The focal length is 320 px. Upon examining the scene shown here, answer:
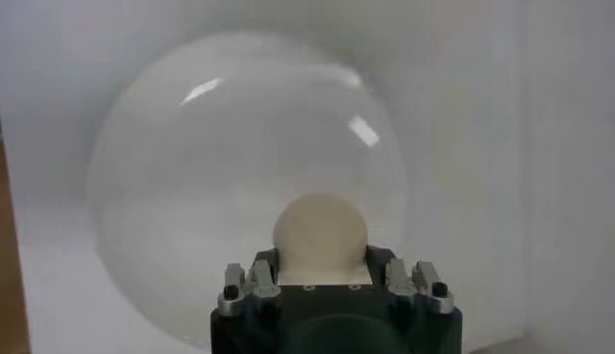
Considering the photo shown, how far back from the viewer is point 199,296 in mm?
312

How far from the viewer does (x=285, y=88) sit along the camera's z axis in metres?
0.320

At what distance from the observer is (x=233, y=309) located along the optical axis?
141mm

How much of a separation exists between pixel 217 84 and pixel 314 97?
0.097m

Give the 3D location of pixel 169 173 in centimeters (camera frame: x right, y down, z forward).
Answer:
(-13.2, -0.9, 29.8)

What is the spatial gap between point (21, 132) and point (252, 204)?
20.7 cm

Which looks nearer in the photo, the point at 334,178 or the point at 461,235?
the point at 334,178

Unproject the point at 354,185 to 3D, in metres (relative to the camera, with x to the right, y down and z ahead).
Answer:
(0.049, 0.003, 0.350)

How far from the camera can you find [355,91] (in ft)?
1.081

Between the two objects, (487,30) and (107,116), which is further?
(487,30)

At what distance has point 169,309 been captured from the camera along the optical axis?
0.303 m

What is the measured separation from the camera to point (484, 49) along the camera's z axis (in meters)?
0.400

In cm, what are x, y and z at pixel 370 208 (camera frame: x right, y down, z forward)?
(6.7, 2.8, 35.3)

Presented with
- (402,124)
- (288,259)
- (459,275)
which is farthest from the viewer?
(459,275)

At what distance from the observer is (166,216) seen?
300 mm

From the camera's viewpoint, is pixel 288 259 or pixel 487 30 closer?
pixel 288 259

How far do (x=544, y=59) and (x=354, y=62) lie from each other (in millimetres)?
268

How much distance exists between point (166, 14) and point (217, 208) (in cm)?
18.9

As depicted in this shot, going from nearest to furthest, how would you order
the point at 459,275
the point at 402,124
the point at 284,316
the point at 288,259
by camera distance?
the point at 284,316 → the point at 288,259 → the point at 402,124 → the point at 459,275

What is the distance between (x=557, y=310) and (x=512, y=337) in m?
0.072

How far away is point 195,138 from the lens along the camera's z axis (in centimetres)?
30.2

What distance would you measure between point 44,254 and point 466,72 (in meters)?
0.491

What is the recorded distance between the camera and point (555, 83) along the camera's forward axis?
1.324 feet
